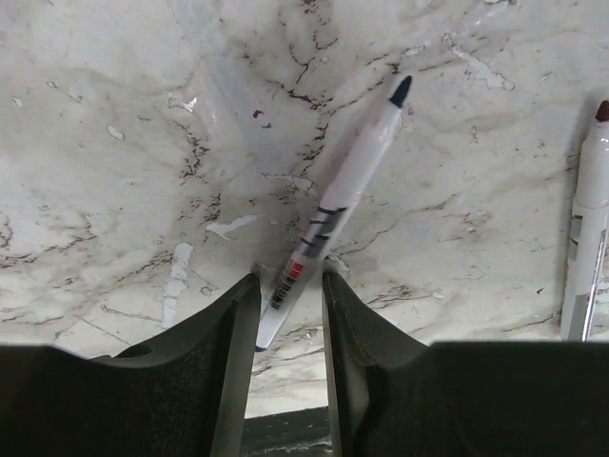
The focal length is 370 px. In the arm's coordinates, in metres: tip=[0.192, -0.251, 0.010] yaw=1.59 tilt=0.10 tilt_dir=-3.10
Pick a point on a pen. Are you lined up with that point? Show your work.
Pen: pixel (341, 197)
Going straight down, the gripper lands at: (290, 279)
Error right in the picture ≈ 0.018 m
Error up in the picture ≈ 0.045 m
Picture right, in the arm's axes = (cos(yaw), sin(yaw)) = (cos(1.59), sin(1.59)) = (-0.019, 1.000)
Picture up, in the arm's axes = (-sin(yaw), cos(yaw)) = (-1.000, -0.019)
Move = error right × picture right + error up × picture up = 0.018 × (-0.019, 1.000) + 0.045 × (-1.000, -0.019) = (-0.045, 0.017) m
New position = tip + move = (0.192, -0.251) + (-0.045, 0.017) = (0.147, -0.234) m
Length of the move = √((-0.045)² + 0.017²) = 0.048 m
Lined up (within 0.02 m)? 0.048 ≥ 0.02, so no
